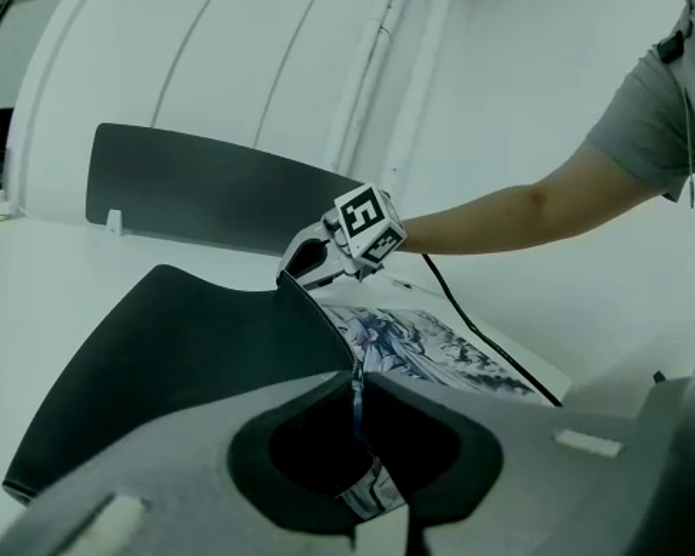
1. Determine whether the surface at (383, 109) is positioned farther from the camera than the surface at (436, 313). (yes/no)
yes
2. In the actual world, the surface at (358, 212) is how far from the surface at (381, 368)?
From the surface at (358, 212) to the surface at (381, 368) it is 7.4 in.
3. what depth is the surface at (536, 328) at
Measured from the camera, the surface at (536, 328) is 18.1 in away.
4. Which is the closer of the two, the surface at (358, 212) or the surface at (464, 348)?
The surface at (358, 212) and the surface at (464, 348) differ in depth, and the closer of them is the surface at (358, 212).
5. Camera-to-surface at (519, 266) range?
The surface at (519, 266) lies at roughly 20.1 in from the camera.
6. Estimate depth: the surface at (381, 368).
From where the picture was taken, the surface at (381, 368) is about 9.7 in away.
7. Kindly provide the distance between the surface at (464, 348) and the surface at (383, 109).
Measured point to point, the surface at (464, 348) and the surface at (383, 109) are 30.3 in apart.
